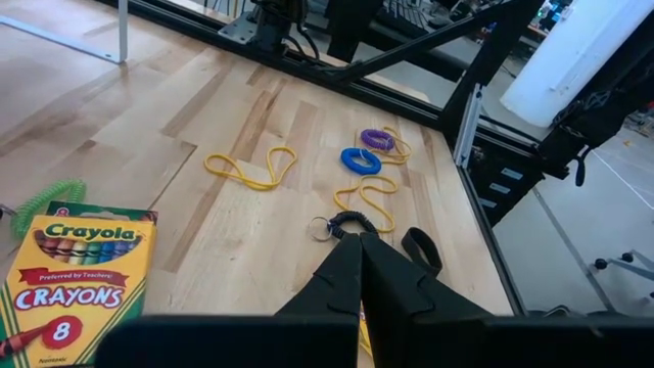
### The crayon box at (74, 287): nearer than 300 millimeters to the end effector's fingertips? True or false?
True.

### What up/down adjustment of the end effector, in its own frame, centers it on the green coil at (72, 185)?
Down: 32 millimeters.

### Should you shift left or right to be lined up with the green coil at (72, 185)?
Left.

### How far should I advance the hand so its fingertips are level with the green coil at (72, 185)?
149 millimeters.

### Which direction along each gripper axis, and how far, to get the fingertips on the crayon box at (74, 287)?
Left: 166 millimeters / down: 70 millimeters / forward: 69 millimeters.

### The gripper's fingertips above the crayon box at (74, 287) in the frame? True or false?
True.

